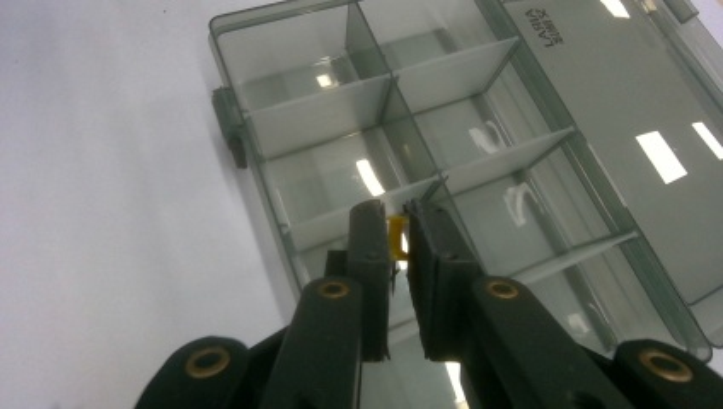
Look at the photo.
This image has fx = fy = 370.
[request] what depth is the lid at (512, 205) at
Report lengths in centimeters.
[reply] about 18.5 cm
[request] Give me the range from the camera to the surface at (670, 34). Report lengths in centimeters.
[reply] about 23.1 cm
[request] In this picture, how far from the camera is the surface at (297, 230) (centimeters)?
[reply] about 13.3 cm
